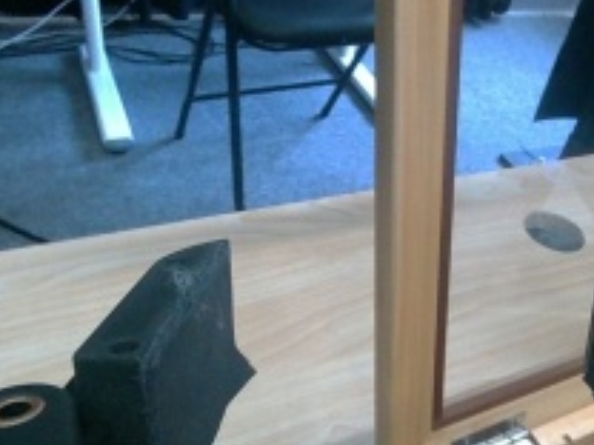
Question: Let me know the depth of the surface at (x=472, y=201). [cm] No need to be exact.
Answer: 22

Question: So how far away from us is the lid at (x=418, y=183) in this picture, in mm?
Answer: 192

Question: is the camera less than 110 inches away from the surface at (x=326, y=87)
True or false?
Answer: True

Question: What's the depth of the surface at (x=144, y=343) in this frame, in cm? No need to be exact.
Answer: 7

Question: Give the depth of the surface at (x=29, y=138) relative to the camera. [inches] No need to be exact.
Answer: 60

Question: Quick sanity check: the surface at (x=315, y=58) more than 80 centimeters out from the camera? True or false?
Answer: True

